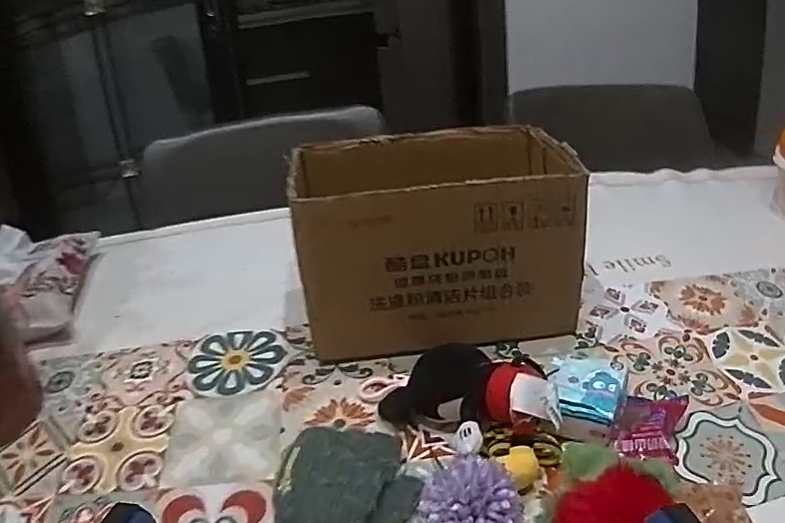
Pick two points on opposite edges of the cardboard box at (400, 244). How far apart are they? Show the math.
Real size ~ 22.9 cm
Edge pixels: (295, 256), (586, 224)
Apparent size = sqrt((586 - 295)**2 + (256 - 224)**2) = 293 px
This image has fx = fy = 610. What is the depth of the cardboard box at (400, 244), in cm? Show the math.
Depth = focal length * real size / apparent size = 610 * 22.9 / 293 = 47.7 cm
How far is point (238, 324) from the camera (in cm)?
58.4
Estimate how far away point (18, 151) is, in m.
1.55
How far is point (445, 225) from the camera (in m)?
0.45
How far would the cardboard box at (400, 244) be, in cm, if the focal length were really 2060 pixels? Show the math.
Depth = focal length * real size / apparent size = 2060 * 22.9 / 293 = 161.0 cm
